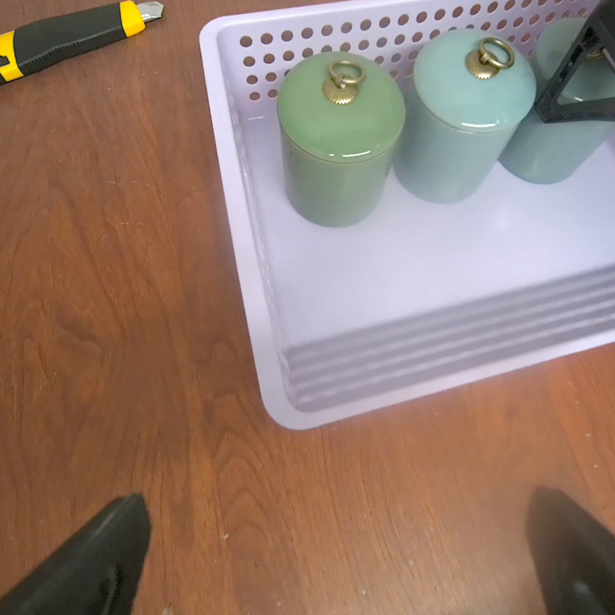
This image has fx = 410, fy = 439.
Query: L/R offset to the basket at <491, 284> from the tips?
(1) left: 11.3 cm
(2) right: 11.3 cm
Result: (2) right: 11.3 cm
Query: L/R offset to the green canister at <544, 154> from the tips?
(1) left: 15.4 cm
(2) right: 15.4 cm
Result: (2) right: 15.4 cm
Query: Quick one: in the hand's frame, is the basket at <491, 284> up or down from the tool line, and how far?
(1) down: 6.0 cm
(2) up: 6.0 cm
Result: (1) down: 6.0 cm
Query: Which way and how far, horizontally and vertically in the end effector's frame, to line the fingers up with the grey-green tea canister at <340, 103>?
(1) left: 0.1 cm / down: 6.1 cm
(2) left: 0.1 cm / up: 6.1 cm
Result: (2) left: 0.1 cm / up: 6.1 cm
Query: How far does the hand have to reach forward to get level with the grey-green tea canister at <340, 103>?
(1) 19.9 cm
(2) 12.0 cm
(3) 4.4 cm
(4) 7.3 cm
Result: (1) 19.9 cm
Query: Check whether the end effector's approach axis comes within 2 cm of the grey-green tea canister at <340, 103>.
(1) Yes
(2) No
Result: (2) No
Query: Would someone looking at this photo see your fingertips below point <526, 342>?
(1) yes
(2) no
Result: (1) yes
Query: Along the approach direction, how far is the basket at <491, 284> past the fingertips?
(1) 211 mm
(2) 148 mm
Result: (1) 211 mm
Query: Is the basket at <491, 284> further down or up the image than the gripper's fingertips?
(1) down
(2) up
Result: (2) up
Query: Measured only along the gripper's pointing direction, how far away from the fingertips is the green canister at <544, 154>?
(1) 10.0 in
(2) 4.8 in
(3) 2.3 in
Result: (1) 10.0 in
